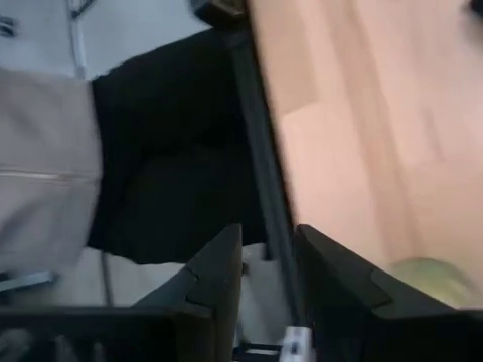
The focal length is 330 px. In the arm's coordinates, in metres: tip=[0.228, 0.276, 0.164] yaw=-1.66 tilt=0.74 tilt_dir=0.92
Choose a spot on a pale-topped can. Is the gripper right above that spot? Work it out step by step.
Pale-topped can: pixel (429, 277)
Going straight down, the gripper lands at: (395, 205)
Gap right in the picture ≈ 0.025 m
Gap up in the picture ≈ -0.048 m
Picture right, in the arm's axes = (cos(yaw), sin(yaw)) = (cos(-1.66), sin(-1.66)) = (-0.089, -0.996)
Picture up, in the arm's axes = (-sin(yaw), cos(yaw)) = (0.996, -0.089)
Move = gap right × picture right + gap up × picture up = 0.025 × (-0.089, -0.996) + (-0.048) × (0.996, -0.089) = (-0.050, -0.021) m
Target = tip + move = (0.228, 0.276) + (-0.050, -0.021) = (0.178, 0.255) m
Distance to move = √((-0.050)² + (-0.021)²) = 0.054 m
Lined up (within 0.02 m)? 0.054 ≥ 0.02, so no
